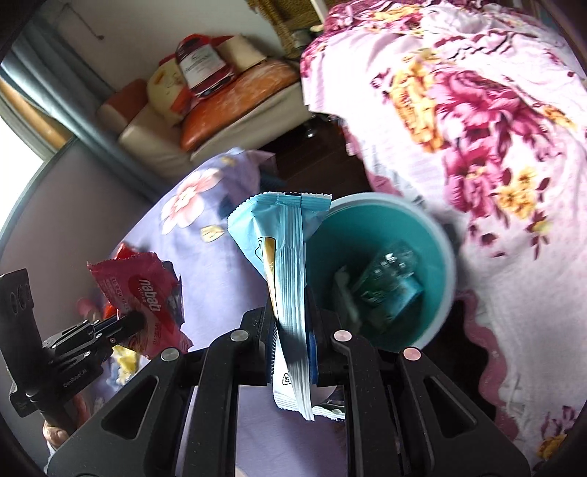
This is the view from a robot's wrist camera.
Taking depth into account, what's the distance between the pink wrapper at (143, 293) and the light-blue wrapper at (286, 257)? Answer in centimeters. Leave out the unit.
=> 14.4
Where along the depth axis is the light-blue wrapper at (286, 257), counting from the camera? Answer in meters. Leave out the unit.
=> 0.102
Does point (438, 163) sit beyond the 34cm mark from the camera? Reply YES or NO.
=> NO
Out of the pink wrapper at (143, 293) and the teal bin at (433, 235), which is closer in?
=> pink wrapper
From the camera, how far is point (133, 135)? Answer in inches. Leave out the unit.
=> 30.1
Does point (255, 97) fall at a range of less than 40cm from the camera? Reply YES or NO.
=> NO
